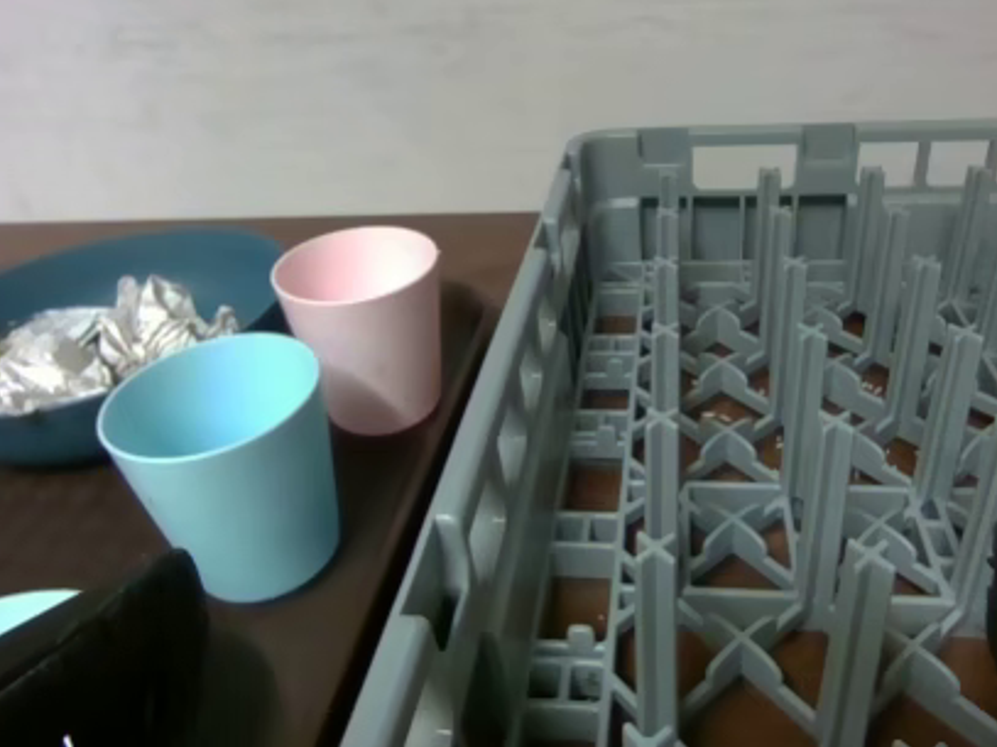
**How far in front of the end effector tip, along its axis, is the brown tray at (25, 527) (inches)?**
8.1

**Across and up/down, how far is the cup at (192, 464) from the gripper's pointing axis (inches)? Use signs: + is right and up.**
[-4.9, -2.9]

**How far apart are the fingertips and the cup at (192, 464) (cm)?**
20.1

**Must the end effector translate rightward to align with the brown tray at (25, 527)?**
No

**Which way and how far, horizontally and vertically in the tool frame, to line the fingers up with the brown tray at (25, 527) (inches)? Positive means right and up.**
[-9.7, -6.1]

